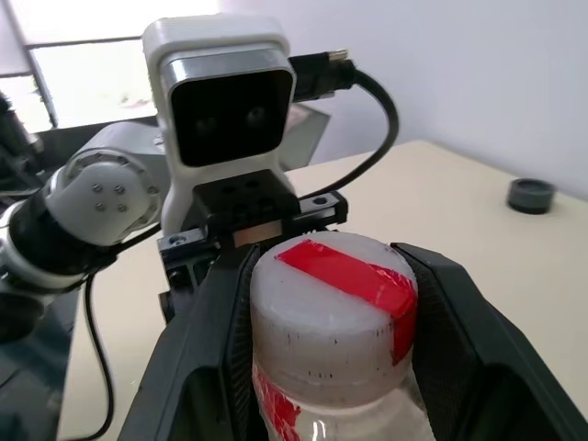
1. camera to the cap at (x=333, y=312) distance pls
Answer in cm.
7.3 cm.
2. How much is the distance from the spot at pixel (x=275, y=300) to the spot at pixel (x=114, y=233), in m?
0.168 m.
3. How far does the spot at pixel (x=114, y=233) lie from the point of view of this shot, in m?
0.213 m.
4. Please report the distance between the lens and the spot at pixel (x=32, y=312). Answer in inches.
9.6 in.
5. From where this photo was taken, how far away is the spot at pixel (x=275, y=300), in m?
0.077 m.
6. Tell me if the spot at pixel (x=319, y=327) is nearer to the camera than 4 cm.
No.
